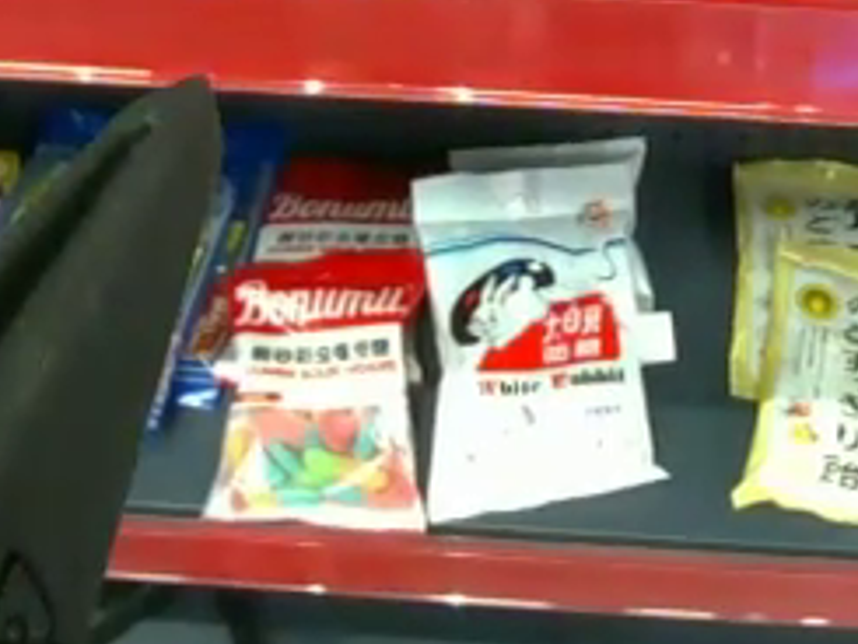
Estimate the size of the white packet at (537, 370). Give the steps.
Physical size ≈ 21.0 cm
Opposite edges: (524, 174), (547, 502)
Size in pixels = √((547 - 524)² + (502 - 174)²) = 329 px
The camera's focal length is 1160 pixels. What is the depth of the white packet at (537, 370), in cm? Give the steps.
Distance from the camera = focal length × physical size / size in pixels = 1160 × 21.0 / 329 = 74.0 cm
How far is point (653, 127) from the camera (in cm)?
83.9
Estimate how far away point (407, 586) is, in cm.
68.3
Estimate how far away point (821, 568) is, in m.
0.661
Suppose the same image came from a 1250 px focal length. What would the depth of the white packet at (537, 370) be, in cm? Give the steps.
Distance from the camera = focal length × physical size / size in pixels = 1250 × 21.0 / 329 = 79.8 cm
